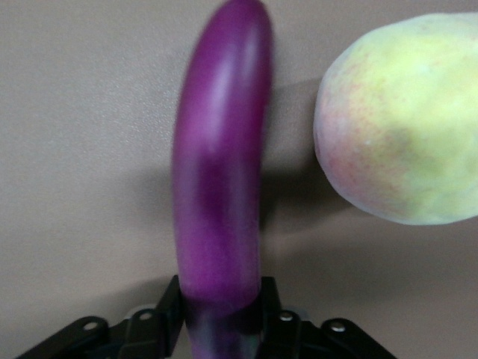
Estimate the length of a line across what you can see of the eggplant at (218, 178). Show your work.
Real span ≈ 3.5 cm
Opposite edges: (172, 177), (259, 180)
Span in pixels = √((259 - 172)² + (180 - 177)²) = 87 px
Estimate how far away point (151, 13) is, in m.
0.139
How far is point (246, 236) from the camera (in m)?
0.120
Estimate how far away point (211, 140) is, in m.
0.106
